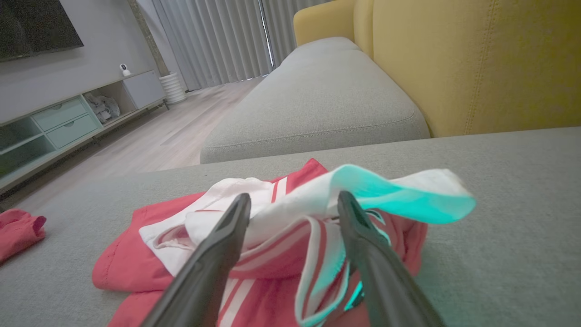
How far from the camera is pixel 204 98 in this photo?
2.96 metres

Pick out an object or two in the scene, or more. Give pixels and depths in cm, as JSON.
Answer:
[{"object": "low cabinet", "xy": [59, 122], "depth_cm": 170.4}, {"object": "yellow backrest", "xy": [477, 63], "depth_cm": 34.2}]

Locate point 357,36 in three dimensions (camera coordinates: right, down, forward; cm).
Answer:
(54.8, -119.0, 180.0)

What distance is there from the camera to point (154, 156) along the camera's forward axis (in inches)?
62.12

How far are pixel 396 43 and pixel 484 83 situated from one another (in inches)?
19.15

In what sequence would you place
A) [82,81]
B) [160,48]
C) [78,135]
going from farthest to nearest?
[160,48]
[82,81]
[78,135]

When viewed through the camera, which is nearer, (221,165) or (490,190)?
(490,190)

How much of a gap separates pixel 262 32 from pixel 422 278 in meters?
3.79

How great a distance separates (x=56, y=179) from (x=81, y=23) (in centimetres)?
171.7

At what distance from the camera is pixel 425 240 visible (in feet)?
0.52

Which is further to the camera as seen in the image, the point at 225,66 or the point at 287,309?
the point at 225,66

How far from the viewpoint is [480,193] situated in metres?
0.19

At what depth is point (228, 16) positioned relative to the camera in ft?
10.21

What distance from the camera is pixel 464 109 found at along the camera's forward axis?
390mm

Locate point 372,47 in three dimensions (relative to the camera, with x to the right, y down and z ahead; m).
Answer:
(0.486, -0.802, 1.312)

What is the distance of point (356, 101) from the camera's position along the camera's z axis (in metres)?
0.52

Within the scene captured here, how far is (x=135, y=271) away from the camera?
0.566ft

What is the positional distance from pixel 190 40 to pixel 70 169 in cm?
260.2
